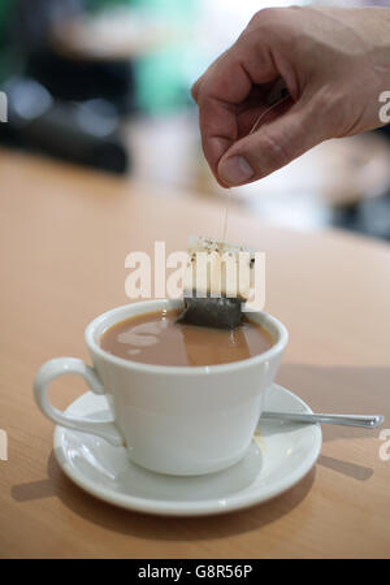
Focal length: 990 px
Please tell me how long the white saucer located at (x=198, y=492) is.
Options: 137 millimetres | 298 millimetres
137 millimetres
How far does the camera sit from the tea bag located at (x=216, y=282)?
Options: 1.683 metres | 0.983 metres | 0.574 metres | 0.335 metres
0.574 metres
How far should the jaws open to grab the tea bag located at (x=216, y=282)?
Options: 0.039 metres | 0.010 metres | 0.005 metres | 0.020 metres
0.039 metres
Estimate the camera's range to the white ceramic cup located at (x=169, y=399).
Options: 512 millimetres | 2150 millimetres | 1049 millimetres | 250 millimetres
512 millimetres
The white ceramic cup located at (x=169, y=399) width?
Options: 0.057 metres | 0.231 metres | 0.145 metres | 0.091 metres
0.091 metres
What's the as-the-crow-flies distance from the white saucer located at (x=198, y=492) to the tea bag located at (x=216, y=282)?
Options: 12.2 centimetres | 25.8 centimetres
12.2 centimetres
